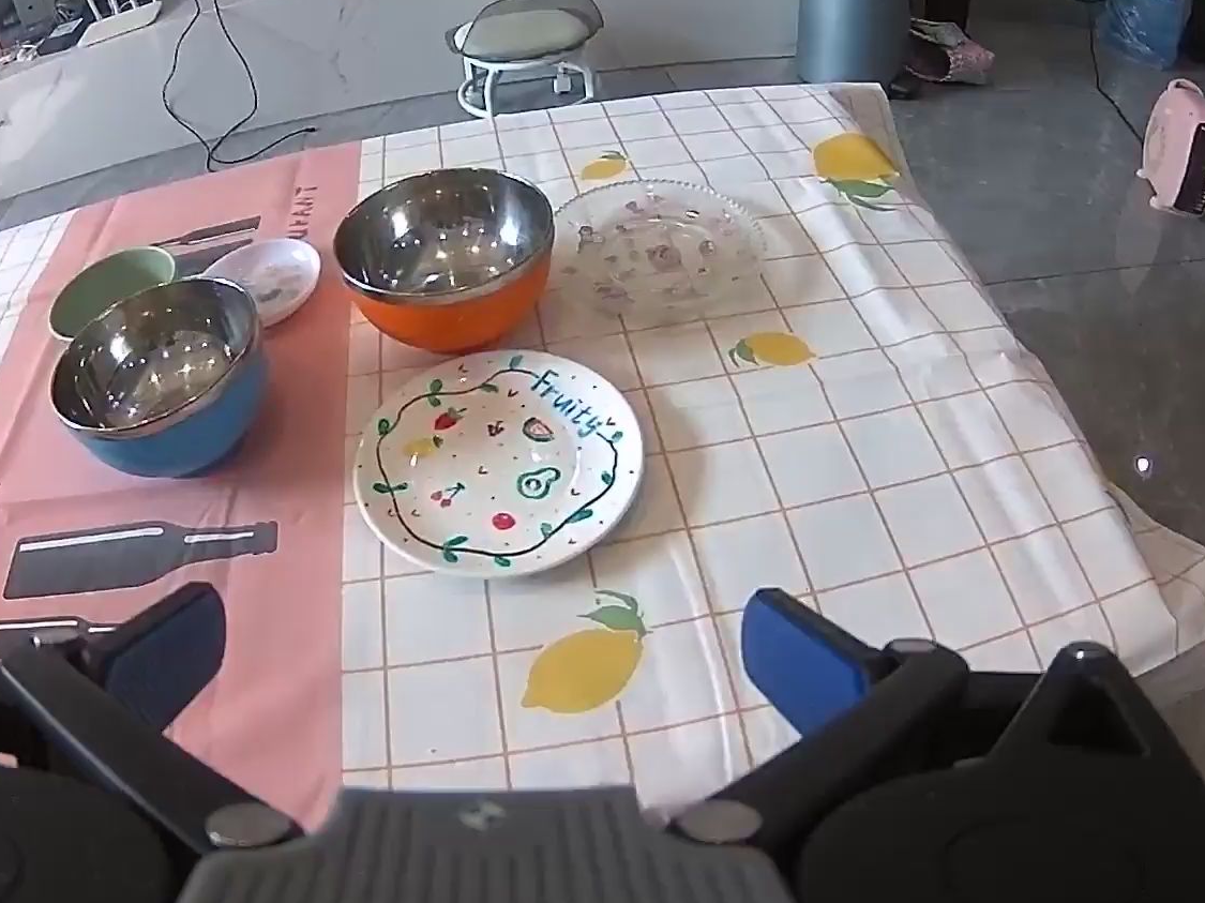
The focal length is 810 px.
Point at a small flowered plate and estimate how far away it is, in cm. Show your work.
Position in the image: (501, 460)
Edge pixels: (353, 472), (642, 454)
Size in the image = √((642 − 353)² + (472 − 454)²) = 290 px
True size ≈ 14.7 cm
Distance = focal length × true size / size in the image = 810 × 14.7 / 290 = 41.1 cm
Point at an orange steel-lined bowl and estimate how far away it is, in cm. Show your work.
Position in the image: (442, 257)
Edge pixels: (337, 260), (550, 260)
Size in the image = 550 − 337 = 213 px
True size ≈ 12.3 cm
Distance = focal length × true size / size in the image = 810 × 12.3 / 213 = 46.8 cm
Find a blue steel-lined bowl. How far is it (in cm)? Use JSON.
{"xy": [163, 382], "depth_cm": 43.6}
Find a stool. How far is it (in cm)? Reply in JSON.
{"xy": [531, 30], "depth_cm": 131.2}
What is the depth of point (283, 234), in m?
0.602
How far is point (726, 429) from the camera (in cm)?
41.2
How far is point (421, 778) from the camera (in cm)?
30.6
